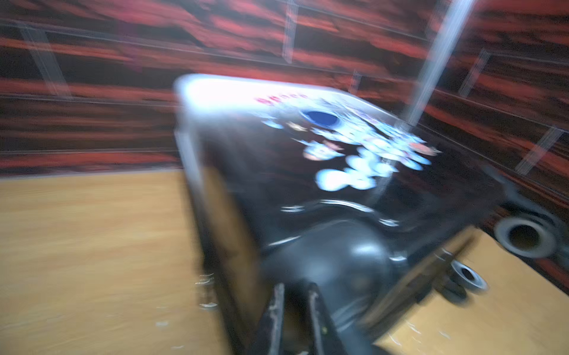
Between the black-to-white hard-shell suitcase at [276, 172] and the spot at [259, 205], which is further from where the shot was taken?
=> The black-to-white hard-shell suitcase at [276, 172]
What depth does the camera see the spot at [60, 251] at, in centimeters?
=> Roughly 30.9cm
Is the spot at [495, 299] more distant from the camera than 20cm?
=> Yes
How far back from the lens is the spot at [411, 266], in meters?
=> Roughly 0.123m
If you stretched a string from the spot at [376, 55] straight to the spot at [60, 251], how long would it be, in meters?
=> Roughly 0.799m
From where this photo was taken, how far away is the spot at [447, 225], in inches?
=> Roughly 6.1in
